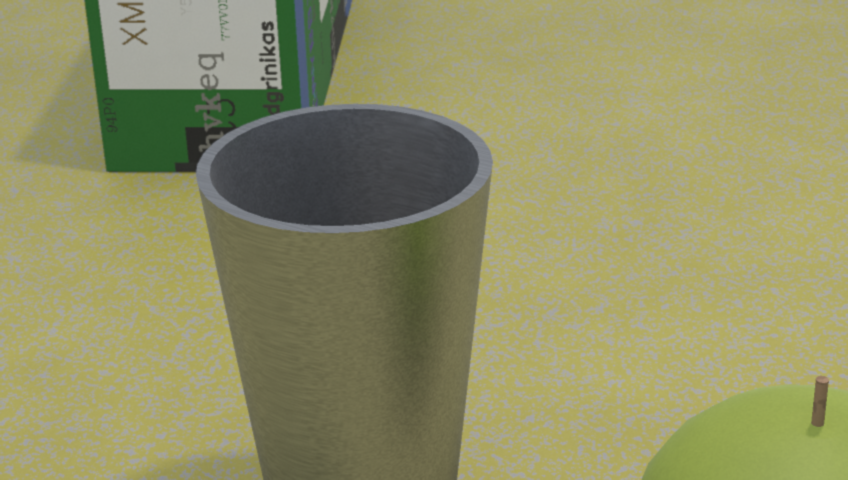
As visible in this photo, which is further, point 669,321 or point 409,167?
point 669,321

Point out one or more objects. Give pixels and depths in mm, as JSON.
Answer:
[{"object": "cup", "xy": [350, 297], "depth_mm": 349}]

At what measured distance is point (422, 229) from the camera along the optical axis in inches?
13.60

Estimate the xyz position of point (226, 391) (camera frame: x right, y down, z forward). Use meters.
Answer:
(-0.055, 0.042, 0.458)

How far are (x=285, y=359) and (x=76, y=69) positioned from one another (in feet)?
1.109

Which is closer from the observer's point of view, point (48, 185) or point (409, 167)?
point (409, 167)

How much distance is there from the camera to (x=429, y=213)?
0.346 meters

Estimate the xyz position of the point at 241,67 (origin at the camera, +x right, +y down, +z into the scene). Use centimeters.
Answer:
(-6.2, -5.8, 56.0)

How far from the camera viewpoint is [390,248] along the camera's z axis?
34.4 cm

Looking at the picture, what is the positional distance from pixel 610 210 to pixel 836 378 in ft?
0.380

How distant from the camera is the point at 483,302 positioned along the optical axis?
0.497 metres

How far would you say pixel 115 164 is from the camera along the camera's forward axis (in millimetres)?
580

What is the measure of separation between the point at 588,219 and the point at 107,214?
0.161 meters

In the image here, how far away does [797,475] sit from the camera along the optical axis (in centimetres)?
31.0

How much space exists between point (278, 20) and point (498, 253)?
10.9 centimetres

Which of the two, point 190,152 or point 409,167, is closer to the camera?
point 409,167

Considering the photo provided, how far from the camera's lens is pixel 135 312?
1.630 ft

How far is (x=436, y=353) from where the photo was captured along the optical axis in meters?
0.367
